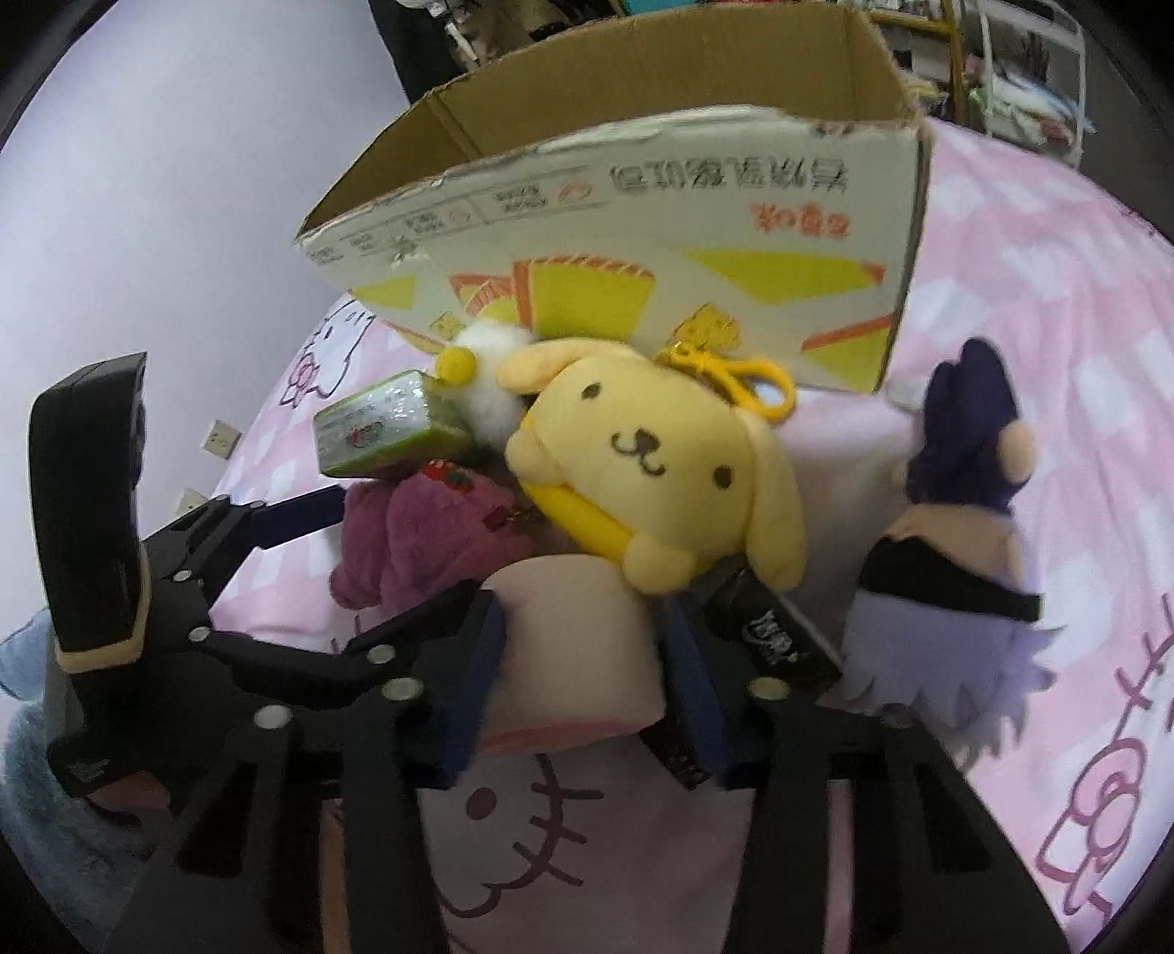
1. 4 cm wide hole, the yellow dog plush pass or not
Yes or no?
no
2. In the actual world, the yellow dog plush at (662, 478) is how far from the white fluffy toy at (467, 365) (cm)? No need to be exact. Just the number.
9
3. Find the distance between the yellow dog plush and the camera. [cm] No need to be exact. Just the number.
12
